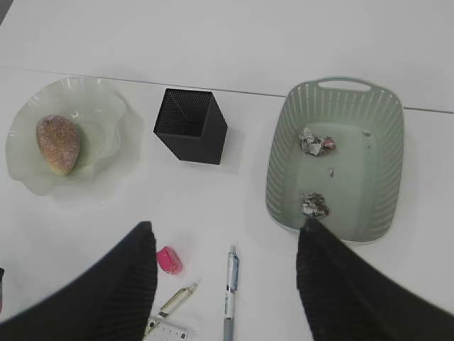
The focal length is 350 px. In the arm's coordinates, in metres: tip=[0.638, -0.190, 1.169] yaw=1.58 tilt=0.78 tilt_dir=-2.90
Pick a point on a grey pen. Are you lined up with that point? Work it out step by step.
Grey pen: pixel (232, 266)
Spot straight below the gripper: (283, 262)
Gap right in the picture ≈ -0.072 m
Gap up in the picture ≈ -0.004 m
Picture right, in the arm's axes = (cos(yaw), sin(yaw)) = (cos(1.58), sin(1.58)) = (-0.009, 1.000)
Picture up, in the arm's axes = (-sin(yaw), cos(yaw)) = (-1.000, -0.009)
Move = gap right × picture right + gap up × picture up = -0.072 × (-0.009, 1.000) + (-0.004) × (-1.000, -0.009) = (0.005, -0.072) m
Target = tip + move = (0.638, -0.190) + (0.005, -0.072) = (0.643, -0.262) m
Length of the move = √(0.005² + (-0.072)²) = 0.072 m
Lined up (within 0.02 m)? 0.072 ≥ 0.02, so no
